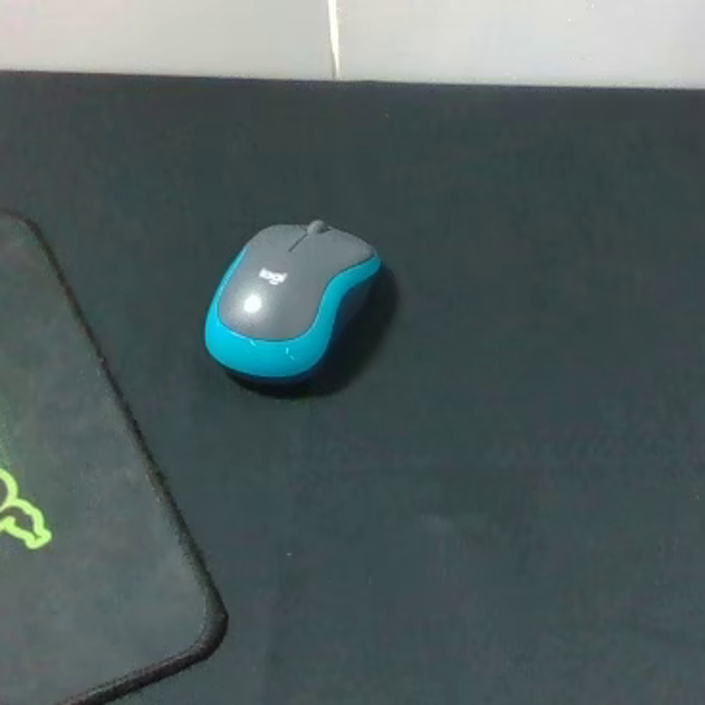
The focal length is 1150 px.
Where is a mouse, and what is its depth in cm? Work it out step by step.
Pixel: (291, 289)
Edge pixels: (233, 264), (338, 334)
Size in the image = sqrt((338 - 233)^2 + (334 - 264)^2) = 126 px
Actual size ≈ 5.6 cm
Depth = focal length * actual size / size in the image = 1150 * 5.6 / 126 = 51.1 cm
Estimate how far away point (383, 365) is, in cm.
51.4
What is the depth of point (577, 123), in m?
0.631
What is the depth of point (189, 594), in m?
0.436
